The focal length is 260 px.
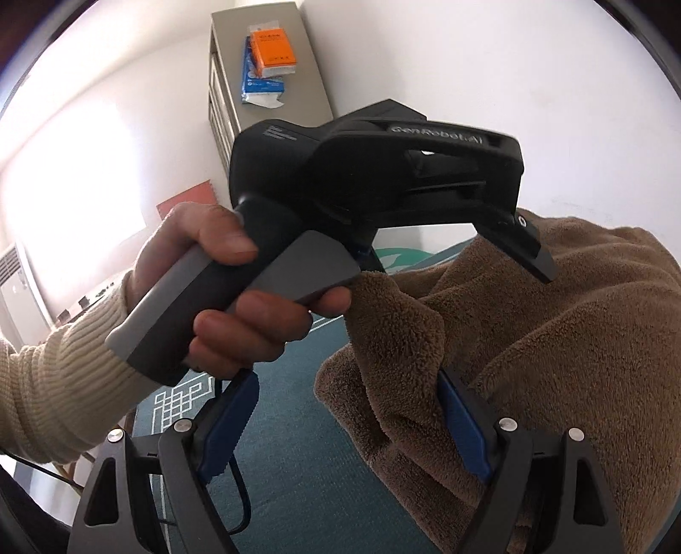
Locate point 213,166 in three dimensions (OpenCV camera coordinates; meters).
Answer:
(-1.052, -1.032, 1.790)

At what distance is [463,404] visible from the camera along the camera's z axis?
8.4 centimetres

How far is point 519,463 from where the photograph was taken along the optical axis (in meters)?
0.049

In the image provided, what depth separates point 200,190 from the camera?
182.0 centimetres

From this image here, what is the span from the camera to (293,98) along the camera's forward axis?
2.992ft

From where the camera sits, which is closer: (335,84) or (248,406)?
(248,406)

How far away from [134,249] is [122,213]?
0.351 metres

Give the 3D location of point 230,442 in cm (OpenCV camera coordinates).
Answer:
(-4.1, 5.6, 8.0)

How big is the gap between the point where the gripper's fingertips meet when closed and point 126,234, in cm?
251.2

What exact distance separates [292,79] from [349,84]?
11.59 inches

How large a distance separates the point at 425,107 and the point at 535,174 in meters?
0.366

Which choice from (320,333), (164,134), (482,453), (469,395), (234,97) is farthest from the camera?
(164,134)

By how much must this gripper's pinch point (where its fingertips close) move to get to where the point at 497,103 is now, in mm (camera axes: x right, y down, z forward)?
(342, -453, 262)

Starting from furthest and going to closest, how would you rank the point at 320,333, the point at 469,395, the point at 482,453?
the point at 320,333
the point at 469,395
the point at 482,453

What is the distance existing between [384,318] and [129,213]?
248.2cm

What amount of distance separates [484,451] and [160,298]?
5.33 inches

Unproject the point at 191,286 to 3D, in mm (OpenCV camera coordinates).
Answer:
(-63, -3, 97)

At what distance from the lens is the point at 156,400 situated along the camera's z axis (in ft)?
1.128

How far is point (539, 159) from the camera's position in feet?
1.254

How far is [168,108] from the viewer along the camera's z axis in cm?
138.5

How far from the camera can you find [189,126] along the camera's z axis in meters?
1.556

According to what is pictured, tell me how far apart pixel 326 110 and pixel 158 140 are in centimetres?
157.0

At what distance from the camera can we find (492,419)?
0.073 metres

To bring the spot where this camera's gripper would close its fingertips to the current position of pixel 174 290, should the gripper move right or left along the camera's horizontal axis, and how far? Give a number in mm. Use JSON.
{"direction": "left", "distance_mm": 73}

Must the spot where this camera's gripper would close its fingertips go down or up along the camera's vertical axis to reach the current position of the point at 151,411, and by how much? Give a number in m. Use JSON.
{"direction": "down", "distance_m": 0.167}

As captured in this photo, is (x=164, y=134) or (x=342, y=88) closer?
(x=342, y=88)
